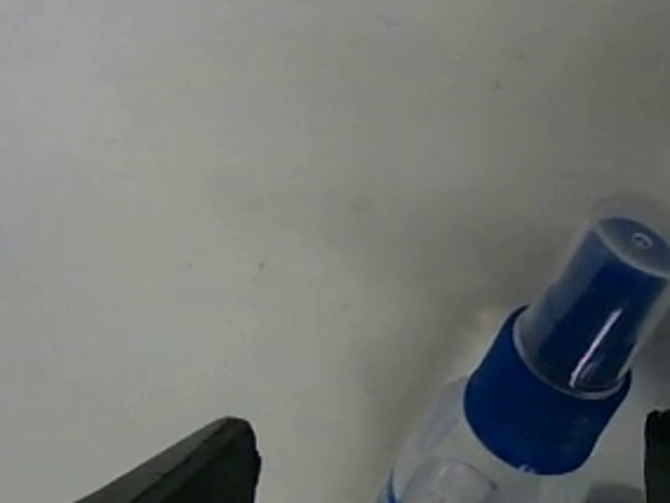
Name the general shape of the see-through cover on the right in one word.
Cylindrical
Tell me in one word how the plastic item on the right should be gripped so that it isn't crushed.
Gently
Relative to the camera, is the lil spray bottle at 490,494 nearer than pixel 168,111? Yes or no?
Yes
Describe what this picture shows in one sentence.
A clear spray bottle with a blue top and a see-through cap sits between dark gripper fingers against a plain, pale surface.
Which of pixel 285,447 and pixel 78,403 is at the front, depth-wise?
Pixel 285,447
